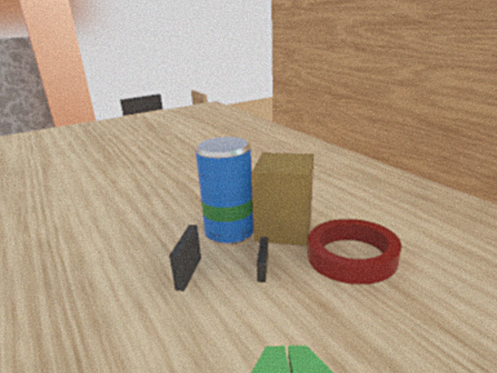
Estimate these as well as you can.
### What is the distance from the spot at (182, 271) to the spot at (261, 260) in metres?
Roughly 0.084 m

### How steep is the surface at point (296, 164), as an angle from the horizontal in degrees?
Roughly 0°

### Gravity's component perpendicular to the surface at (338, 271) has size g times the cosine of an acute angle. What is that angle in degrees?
Roughly 90°

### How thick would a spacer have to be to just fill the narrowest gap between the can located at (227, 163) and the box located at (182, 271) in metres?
Roughly 0.033 m

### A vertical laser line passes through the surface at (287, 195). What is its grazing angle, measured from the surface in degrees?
Roughly 0°

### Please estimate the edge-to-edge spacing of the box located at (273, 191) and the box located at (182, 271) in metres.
Roughly 0.072 m

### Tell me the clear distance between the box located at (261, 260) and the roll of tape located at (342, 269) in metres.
Roughly 0.046 m

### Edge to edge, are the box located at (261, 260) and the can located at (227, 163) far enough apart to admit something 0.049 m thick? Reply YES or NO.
NO

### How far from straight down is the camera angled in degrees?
Roughly 66°

